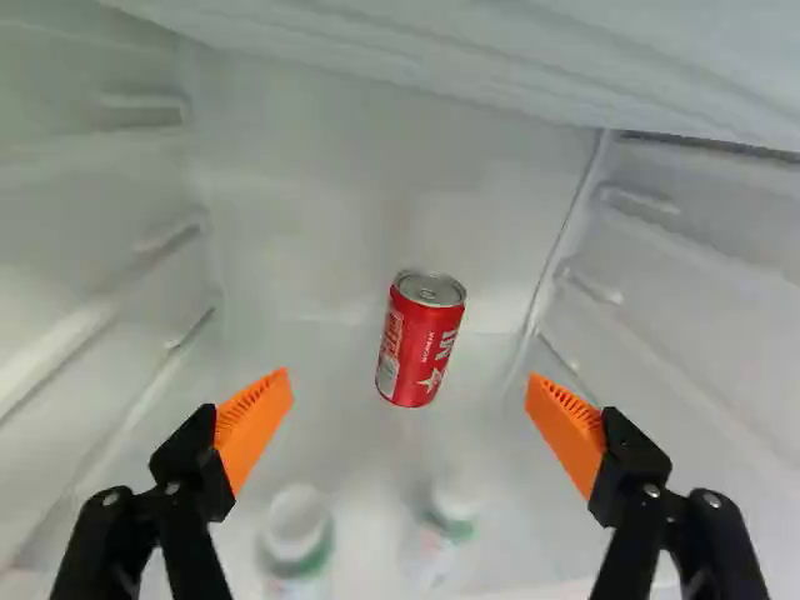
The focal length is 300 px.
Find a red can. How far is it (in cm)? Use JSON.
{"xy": [426, 303], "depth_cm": 20.7}
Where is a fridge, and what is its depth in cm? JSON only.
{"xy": [226, 171], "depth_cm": 26.2}
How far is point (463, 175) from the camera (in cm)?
29.8
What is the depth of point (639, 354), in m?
0.256
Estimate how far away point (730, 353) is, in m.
0.192
